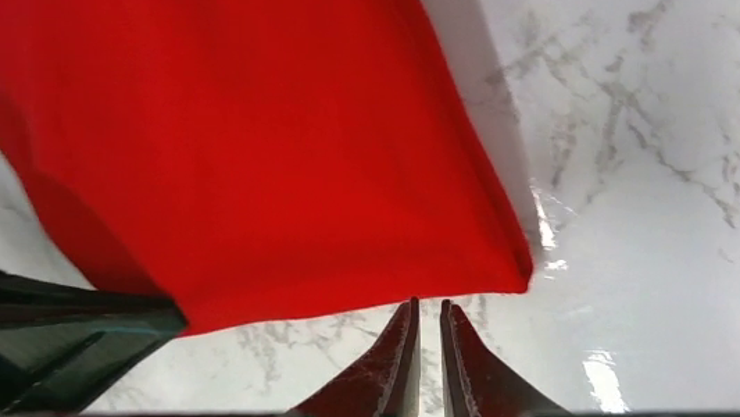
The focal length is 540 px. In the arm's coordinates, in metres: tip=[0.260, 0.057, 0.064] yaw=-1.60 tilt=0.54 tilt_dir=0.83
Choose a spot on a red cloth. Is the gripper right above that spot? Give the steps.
Red cloth: pixel (233, 127)
Where the gripper would land: (486, 237)
Offset right in the image ≈ -0.101 m
Offset up in the image ≈ 0.027 m
Image right, in the arm's axes = (cos(yaw), sin(yaw)) = (cos(-1.60), sin(-1.60)) = (-0.029, -1.000)
Image up, in the arm's axes = (-sin(yaw), cos(yaw)) = (1.000, -0.029)
Move = offset right × image right + offset up × image up = -0.101 × (-0.029, -1.000) + 0.027 × (1.000, -0.029) = (0.030, 0.100) m
New position = tip + move = (0.260, 0.057) + (0.030, 0.100) = (0.290, 0.157) m
Length of the move = √(0.030² + 0.100²) = 0.104 m
Lined up (within 0.02 m)? 0.104 ≥ 0.02, so no
